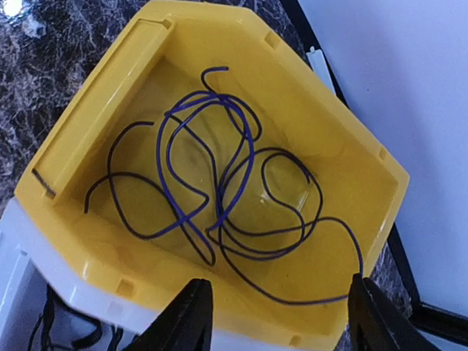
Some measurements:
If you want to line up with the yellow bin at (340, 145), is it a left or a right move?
Right.
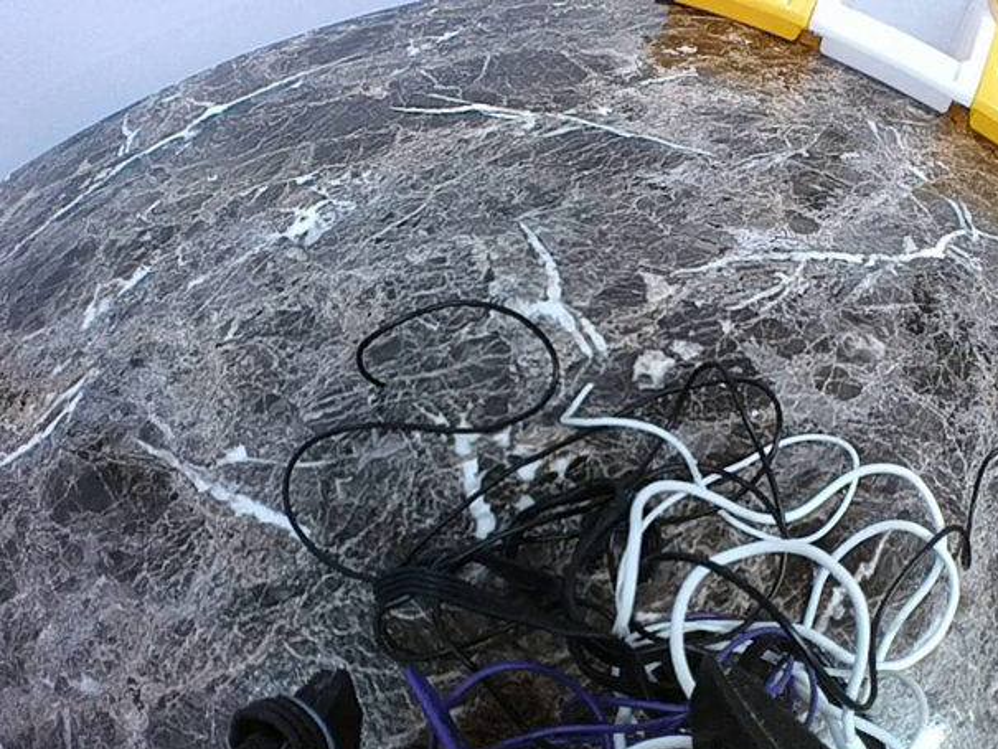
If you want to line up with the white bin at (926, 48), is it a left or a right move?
Right.
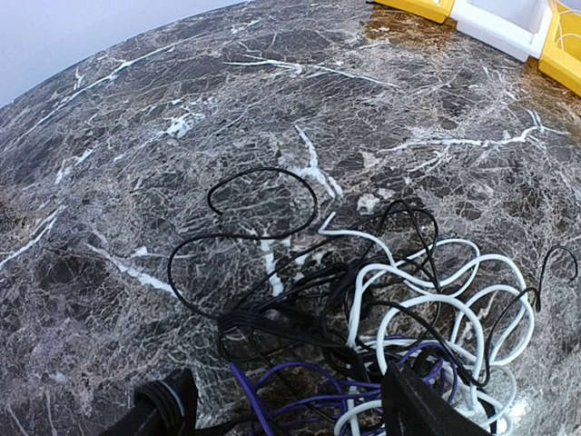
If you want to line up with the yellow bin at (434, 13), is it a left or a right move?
Right.
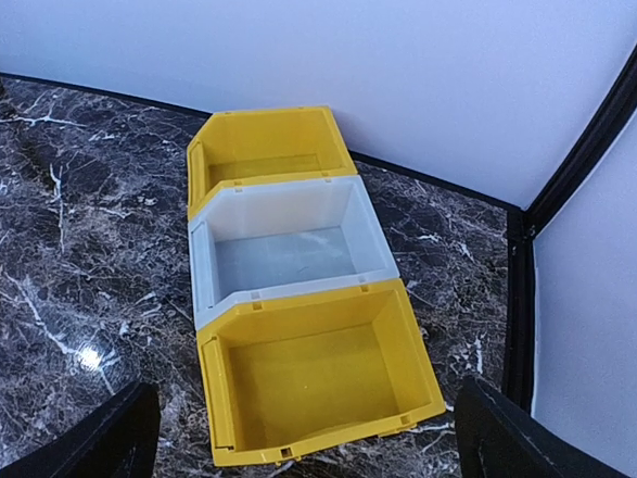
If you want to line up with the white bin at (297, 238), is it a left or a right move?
Left.
